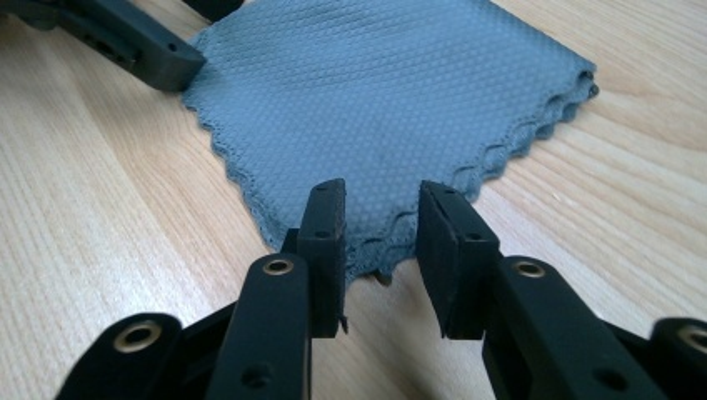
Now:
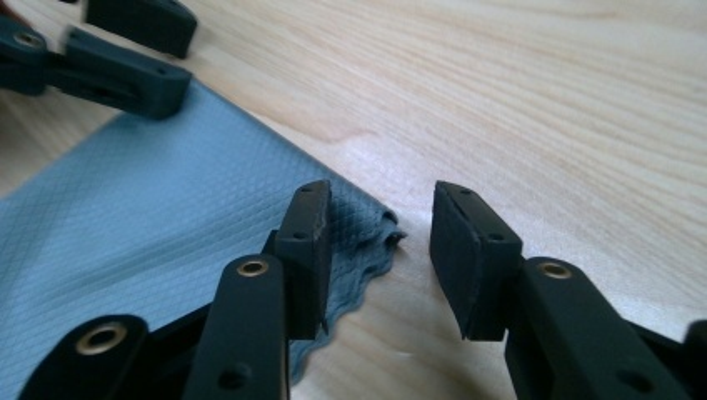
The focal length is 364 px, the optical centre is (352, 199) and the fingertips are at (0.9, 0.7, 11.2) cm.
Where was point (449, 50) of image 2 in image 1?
out of view
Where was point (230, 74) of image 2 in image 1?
out of view
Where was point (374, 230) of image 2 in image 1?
[567, 89]
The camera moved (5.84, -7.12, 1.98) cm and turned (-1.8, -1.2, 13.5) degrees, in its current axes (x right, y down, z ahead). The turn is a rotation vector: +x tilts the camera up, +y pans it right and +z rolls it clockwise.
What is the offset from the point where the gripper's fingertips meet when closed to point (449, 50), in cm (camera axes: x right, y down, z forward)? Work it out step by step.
In image 1: out of view, so can't triangulate
Depth: about 14.7 cm
Right of the camera = (x - centre x) * depth / focal length = (449 - 352) * 14.7 / 364 = 3.9 cm
Down from the camera = (y - centre y) * depth / focal length = (50 - 199) * 14.7 / 364 = -6.0 cm
From the fingertips = (right, down, depth) - fingertips = (3.9, -6.0, 14.7) - (0.9, 0.7, 11.2) = (3.0, -6.7, 3.5) cm
Between the fingers? no
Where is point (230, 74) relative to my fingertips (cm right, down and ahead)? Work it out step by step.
In image 1: out of view, so can't triangulate
Depth: about 16.1 cm
Right of the camera = (x - centre x) * depth / focal length = (230 - 352) * 16.1 / 364 = -5.4 cm
Down from the camera = (y - centre y) * depth / focal length = (74 - 199) * 16.1 / 364 = -5.5 cm
From the fingertips = (right, down, depth) - fingertips = (-5.4, -5.5, 16.1) - (0.9, 0.7, 11.2) = (-6.3, -6.2, 4.9) cm
Between the fingers? no
